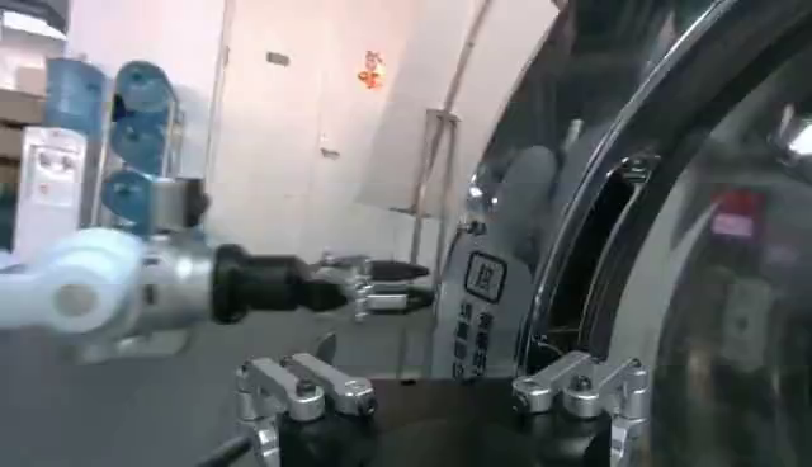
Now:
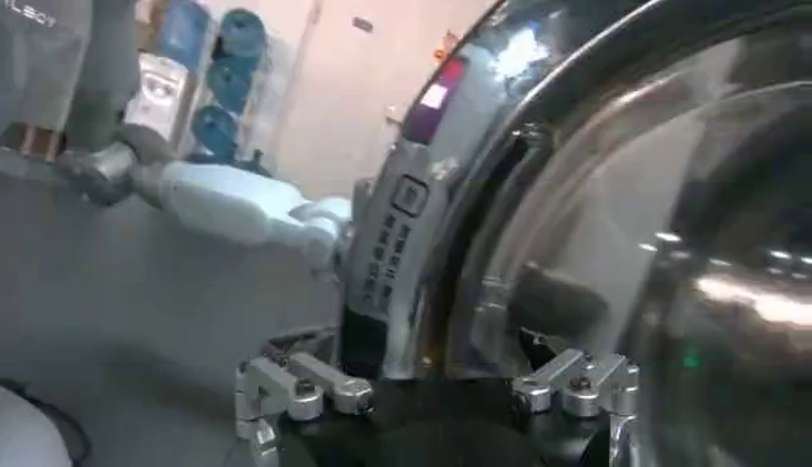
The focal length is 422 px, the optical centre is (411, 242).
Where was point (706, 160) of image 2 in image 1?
out of view
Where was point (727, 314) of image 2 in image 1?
out of view
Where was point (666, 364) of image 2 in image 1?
out of view
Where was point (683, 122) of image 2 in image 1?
out of view
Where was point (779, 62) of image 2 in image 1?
out of view
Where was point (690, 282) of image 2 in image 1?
out of view
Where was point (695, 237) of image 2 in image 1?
out of view
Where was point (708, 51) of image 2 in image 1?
out of view
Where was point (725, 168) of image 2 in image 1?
out of view
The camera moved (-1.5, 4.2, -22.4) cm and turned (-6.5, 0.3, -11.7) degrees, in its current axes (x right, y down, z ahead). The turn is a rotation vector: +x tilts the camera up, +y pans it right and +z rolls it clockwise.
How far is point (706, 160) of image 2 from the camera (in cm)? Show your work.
Match in image 1: out of view, so can't triangulate
Depth ~ 20.2 cm
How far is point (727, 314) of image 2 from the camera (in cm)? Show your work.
Match in image 1: out of view, so can't triangulate
Depth ~ 21.3 cm
